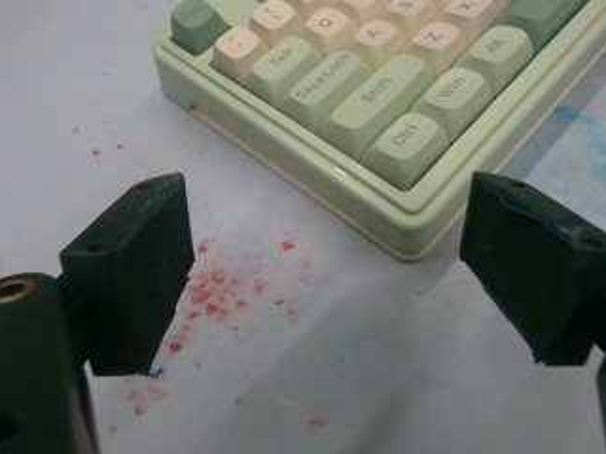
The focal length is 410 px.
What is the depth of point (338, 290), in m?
0.13
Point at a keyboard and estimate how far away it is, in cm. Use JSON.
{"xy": [383, 97], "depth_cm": 13.0}
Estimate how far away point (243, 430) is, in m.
0.12
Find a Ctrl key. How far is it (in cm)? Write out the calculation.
Pixel: (411, 146)
Edge pixels: (382, 176), (432, 122)
Size in the image = √((432 − 382)² + (176 − 122)²) = 74 px
Physical size ≈ 2.2 cm
Distance from the camera = focal length × physical size / size in the image = 410 × 2.2 / 74 = 12.2 cm
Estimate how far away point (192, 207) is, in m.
0.16
